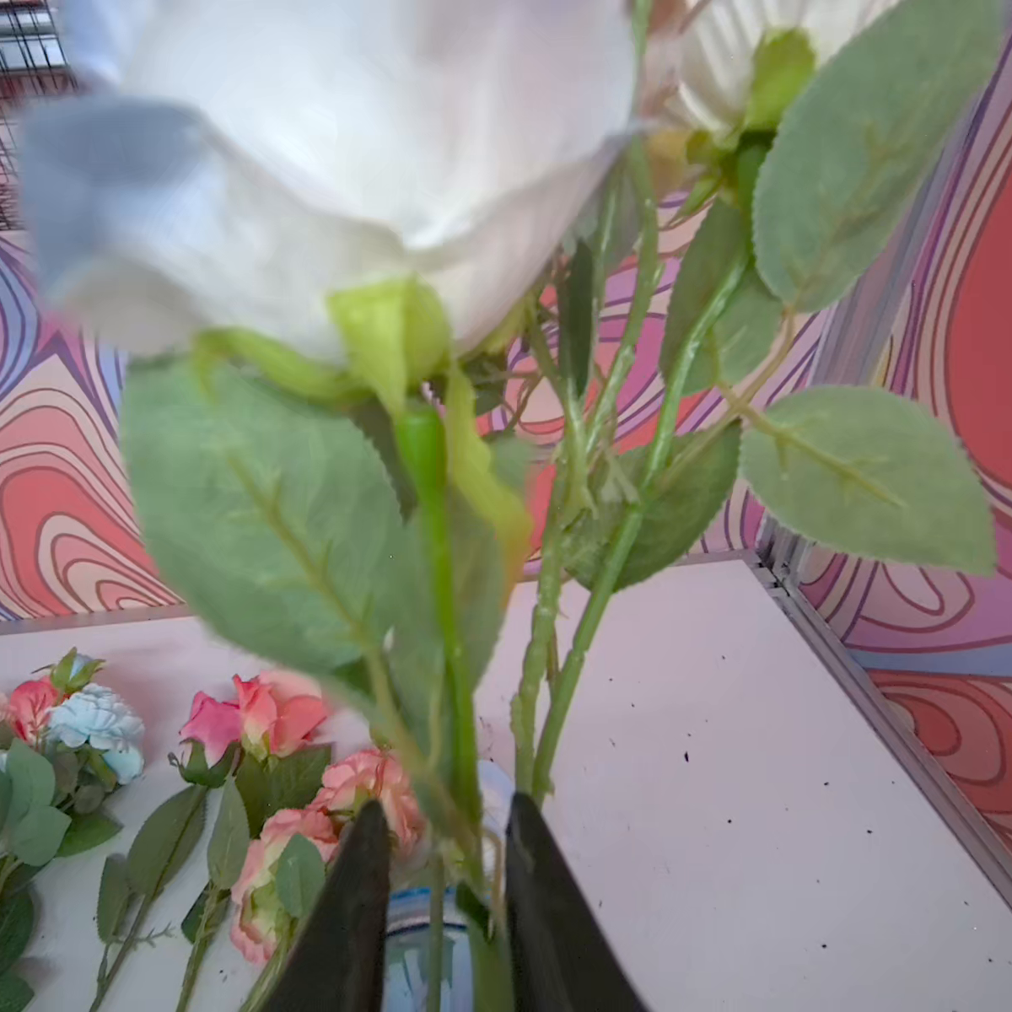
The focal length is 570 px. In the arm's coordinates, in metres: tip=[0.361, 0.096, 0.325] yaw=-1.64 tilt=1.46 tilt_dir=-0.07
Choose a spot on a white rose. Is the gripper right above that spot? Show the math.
White rose: pixel (309, 149)
Spot straight below the gripper: below the picture
Error right in the picture ≈ -0.005 m
Error up in the picture ≈ 0.010 m
Picture right, in the arm's axes = (cos(yaw), sin(yaw)) = (cos(-1.64), sin(-1.64)) = (-0.069, -0.998)
Picture up, in the arm's axes = (-sin(yaw), cos(yaw)) = (0.998, -0.069)
Move = error right · picture right + error up · picture up = -0.005 · (-0.069, -0.998) + 0.010 · (0.998, -0.069) = (0.010, 0.004) m
New position = tip + move = (0.361, 0.096) + (0.010, 0.004) = (0.371, 0.100) m
Length of the move = √(0.010² + 0.004²) = 0.011 m
Lined up (within 0.02 m)? 0.011 < 0.02, so yes
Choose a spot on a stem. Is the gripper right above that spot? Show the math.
Stem: pixel (630, 524)
Spot straight below the gripper: below the picture
Error right in the picture ≈ 0.048 m
Error up in the picture ≈ 0.056 m
Picture right, in the arm's axes = (cos(yaw), sin(yaw)) = (cos(-1.64), sin(-1.64)) = (-0.069, -0.998)
Picture up, in the arm's axes = (-sin(yaw), cos(yaw)) = (0.998, -0.069)
Move = error right · picture right + error up · picture up = 0.048 · (-0.069, -0.998) + 0.056 · (0.998, -0.069) = (0.053, -0.052) m
New position = tip + move = (0.361, 0.096) + (0.053, -0.052) = (0.414, 0.044) m
Length of the move = √(0.053² + (-0.052)²) = 0.074 m
Lined up (within 0.02 m)? 0.074 ≥ 0.02, so no
